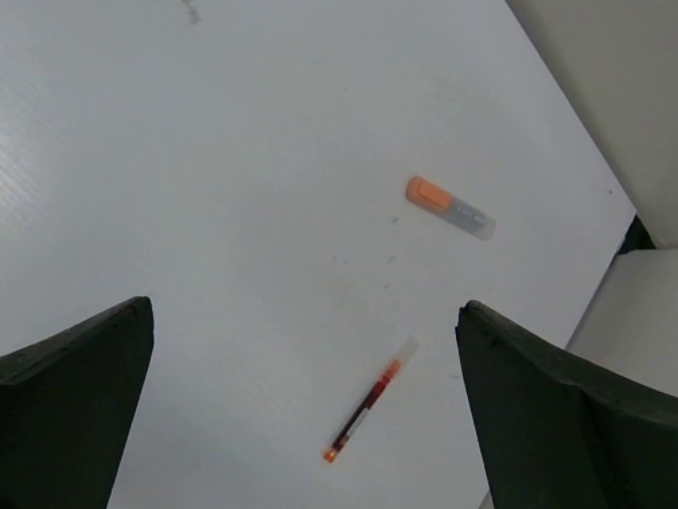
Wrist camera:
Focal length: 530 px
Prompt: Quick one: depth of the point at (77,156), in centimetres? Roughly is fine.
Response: 37

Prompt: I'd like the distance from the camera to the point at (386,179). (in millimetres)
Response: 514

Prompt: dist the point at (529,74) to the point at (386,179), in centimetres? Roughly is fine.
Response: 25

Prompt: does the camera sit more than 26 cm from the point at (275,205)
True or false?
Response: true

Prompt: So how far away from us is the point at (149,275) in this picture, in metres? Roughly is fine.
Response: 0.40

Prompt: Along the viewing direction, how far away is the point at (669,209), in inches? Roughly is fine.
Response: 27

